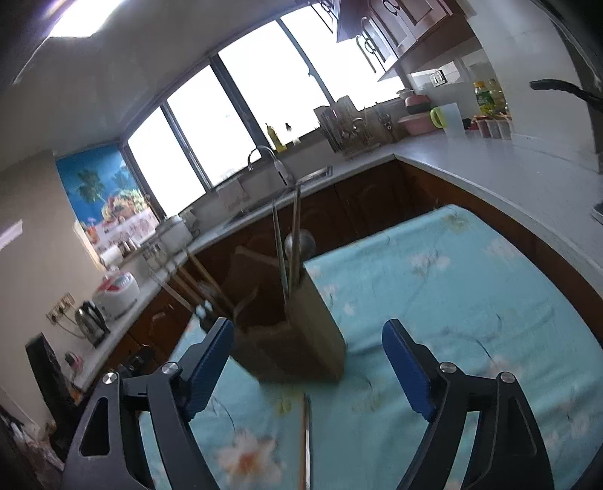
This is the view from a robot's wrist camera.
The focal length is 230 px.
Could you estimate how far the spot at (254, 295) is from the camera? I need it in centimeters.
27.6 cm

Could you estimate how far the wooden holder at (298, 339) is from the camera? I need it in centimeters.
23.0 cm

Could you estimate how far the spot at (350, 328) is from the camera? I need it in centimeters.
33.3 cm

Could you estimate how far the spot at (404, 165) is from the camera? I need it in centimeters.
93.4 cm

Could you estimate how far the spot at (370, 426) is from the camera? I need it in centimeters.
19.1 cm

Could you estimate how far the spot at (344, 421) is from the camera? I need it in centimeters.
21.1 cm

Give me the depth of the spot at (371, 150). I need it in centimeters.
134.5 cm

